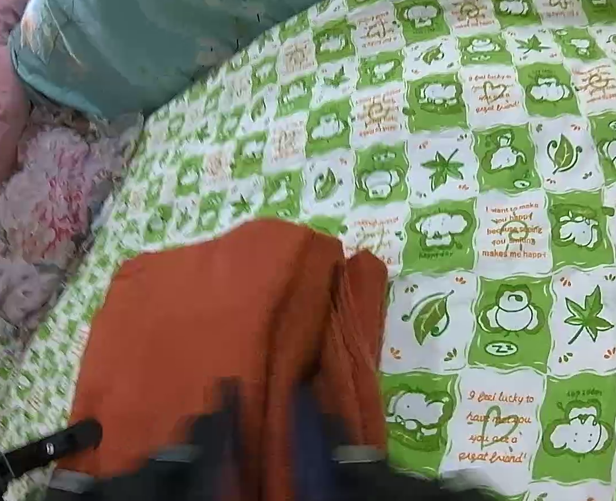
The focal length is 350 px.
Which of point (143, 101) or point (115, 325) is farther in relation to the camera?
point (143, 101)

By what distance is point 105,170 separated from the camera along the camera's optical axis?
0.455 metres

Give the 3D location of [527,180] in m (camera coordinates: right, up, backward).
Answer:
(0.119, 0.041, -0.161)

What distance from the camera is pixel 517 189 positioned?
16.3 cm

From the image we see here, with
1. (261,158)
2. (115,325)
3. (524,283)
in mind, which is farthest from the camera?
(261,158)

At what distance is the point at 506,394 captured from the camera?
0.120 m

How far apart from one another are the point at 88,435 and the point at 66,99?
21.30 inches

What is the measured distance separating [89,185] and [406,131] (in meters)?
0.451

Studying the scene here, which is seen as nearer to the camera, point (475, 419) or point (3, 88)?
point (475, 419)

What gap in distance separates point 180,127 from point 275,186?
213mm

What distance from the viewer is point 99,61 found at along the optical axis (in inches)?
15.04

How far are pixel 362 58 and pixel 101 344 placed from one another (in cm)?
29.3

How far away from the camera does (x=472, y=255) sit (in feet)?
0.526

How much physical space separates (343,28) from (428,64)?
90mm

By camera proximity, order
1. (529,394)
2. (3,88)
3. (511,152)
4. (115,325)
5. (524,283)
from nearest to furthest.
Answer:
(529,394) → (524,283) → (511,152) → (115,325) → (3,88)

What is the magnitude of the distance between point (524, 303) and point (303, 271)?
0.102 m

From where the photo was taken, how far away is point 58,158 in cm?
44.6

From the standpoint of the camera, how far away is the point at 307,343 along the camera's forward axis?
0.122 m

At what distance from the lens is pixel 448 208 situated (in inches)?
7.04

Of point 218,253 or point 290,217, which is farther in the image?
point 290,217

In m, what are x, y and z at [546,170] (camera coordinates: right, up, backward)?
(0.131, 0.048, -0.157)

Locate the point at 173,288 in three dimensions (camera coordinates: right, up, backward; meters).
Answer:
(-0.079, -0.022, -0.197)

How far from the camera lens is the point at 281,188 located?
25.6 centimetres
